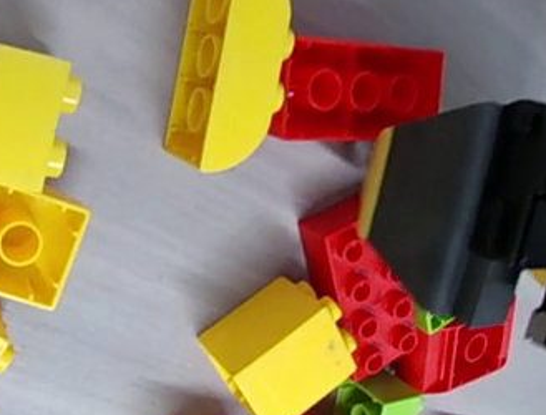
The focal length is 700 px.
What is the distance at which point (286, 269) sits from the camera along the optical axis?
0.836 ft

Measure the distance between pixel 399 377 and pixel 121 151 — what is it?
14.6 cm

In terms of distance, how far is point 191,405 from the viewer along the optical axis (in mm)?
250

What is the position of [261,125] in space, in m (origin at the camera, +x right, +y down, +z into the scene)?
(-0.003, -0.024, 0.200)

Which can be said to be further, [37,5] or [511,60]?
[511,60]

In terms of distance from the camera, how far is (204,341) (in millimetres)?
240

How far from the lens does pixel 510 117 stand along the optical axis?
184 millimetres

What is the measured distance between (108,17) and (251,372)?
0.119 m

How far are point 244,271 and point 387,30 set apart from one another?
0.102 meters

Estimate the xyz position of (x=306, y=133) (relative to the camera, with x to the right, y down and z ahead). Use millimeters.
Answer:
(11, -23, 216)

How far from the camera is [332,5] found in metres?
0.238

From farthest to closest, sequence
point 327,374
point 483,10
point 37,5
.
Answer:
point 483,10
point 327,374
point 37,5

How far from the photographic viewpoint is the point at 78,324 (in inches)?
8.71

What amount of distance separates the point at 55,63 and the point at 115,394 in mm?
128

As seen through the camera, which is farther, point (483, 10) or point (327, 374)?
point (483, 10)

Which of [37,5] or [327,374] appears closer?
[37,5]

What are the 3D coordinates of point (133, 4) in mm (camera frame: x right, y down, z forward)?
(-41, -62, 204)

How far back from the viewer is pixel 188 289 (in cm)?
23.7

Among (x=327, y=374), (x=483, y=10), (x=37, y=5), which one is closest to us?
(x=37, y=5)

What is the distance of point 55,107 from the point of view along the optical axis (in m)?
0.155

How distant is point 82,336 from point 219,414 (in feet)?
0.216

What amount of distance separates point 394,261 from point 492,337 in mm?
113

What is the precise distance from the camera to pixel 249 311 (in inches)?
9.60
